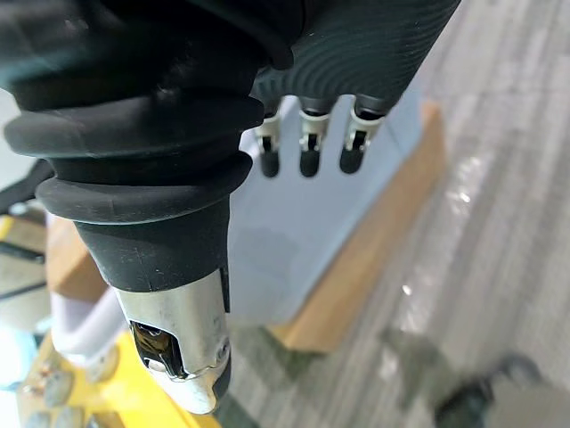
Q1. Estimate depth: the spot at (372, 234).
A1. Roughly 51.9 cm from the viewpoint.

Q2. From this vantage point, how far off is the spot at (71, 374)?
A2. It's about 71.8 cm away.

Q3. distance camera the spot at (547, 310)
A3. 44.8 cm.

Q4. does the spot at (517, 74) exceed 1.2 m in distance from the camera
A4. No.

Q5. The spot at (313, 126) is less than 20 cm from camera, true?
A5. Yes.

